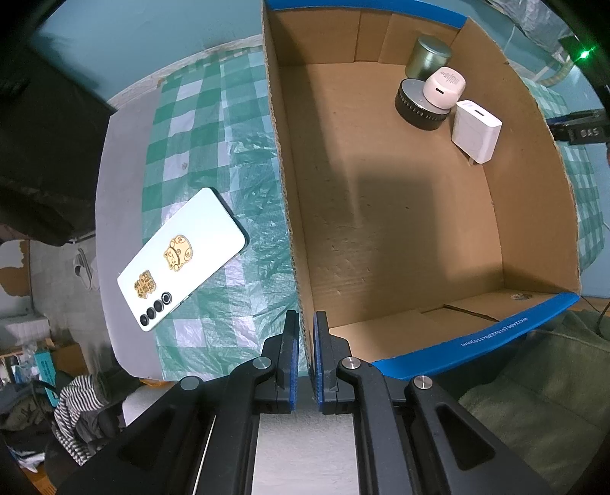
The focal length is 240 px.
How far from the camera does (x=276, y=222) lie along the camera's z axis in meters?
0.208

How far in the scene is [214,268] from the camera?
20.5 centimetres

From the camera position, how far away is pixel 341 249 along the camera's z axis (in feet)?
0.663

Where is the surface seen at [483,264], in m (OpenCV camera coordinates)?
(0.191, 0.009, 0.194)

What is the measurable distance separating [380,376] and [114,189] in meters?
0.335

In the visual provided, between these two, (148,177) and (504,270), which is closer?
(504,270)

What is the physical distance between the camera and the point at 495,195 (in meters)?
0.188

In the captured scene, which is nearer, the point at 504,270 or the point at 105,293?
the point at 504,270

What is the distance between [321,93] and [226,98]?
0.364ft

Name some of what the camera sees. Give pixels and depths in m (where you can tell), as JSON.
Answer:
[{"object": "black round disc", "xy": [418, 102], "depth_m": 0.172}, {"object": "metal tin", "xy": [428, 56]}, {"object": "white charger", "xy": [476, 130], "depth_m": 0.154}, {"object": "pink case", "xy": [444, 86], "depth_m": 0.148}, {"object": "white phone", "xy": [181, 259], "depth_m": 0.206}, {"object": "cardboard box", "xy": [289, 213]}]

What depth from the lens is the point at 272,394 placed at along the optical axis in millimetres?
67

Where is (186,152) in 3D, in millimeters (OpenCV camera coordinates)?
(-129, -114, 216)

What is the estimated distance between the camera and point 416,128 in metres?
0.203

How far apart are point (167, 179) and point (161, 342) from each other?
178 millimetres

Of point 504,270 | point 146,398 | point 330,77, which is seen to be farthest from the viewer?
point 146,398

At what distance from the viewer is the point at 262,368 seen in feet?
0.245

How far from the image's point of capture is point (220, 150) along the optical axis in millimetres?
214

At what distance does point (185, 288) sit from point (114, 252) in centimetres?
12.1
